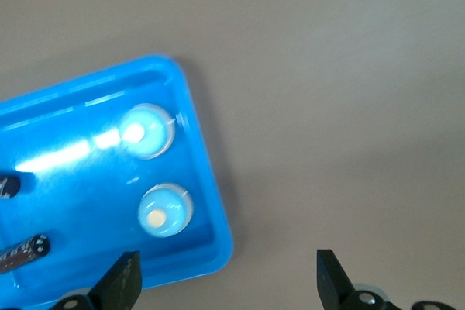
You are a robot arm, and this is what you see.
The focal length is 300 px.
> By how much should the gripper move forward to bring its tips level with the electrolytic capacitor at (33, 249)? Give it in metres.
Approximately 0.198 metres.
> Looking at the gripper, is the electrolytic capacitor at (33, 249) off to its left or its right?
Left.
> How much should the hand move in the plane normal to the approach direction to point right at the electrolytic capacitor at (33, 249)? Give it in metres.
Left 0.254 metres, down 0.091 metres.
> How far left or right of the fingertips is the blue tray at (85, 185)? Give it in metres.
Left 0.195 metres.
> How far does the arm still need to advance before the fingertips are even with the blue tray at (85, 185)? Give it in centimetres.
Approximately 21.9 centimetres.
